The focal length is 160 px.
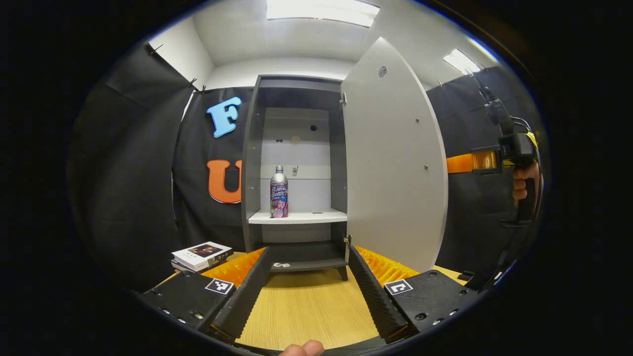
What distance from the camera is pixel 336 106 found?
65.7 centimetres

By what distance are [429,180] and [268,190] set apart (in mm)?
654

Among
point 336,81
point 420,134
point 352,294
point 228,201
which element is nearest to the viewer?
point 420,134

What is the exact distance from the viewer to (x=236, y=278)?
0.265ft

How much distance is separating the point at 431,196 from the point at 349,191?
0.321 m

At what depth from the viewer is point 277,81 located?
51.7 centimetres

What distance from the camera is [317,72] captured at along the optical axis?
54.77 inches

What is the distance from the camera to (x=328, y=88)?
22.00 inches

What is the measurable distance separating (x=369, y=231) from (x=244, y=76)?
1.877 metres

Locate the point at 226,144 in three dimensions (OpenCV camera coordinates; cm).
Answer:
(-57.4, -26.0, 88.3)

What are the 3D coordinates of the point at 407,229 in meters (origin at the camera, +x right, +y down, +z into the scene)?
(0.177, 0.108, 0.253)

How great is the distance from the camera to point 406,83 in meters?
0.224

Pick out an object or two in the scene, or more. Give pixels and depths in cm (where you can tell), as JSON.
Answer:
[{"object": "pink-labelled bottle", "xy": [279, 193], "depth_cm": 51.8}, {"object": "grey cabinet", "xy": [252, 163], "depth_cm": 54.3}, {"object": "white shelf", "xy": [306, 217], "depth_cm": 52.8}, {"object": "wooden table", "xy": [306, 306]}]

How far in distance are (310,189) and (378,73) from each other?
631 millimetres

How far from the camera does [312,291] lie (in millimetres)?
462

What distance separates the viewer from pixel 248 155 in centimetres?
47.5

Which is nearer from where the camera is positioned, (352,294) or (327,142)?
(352,294)
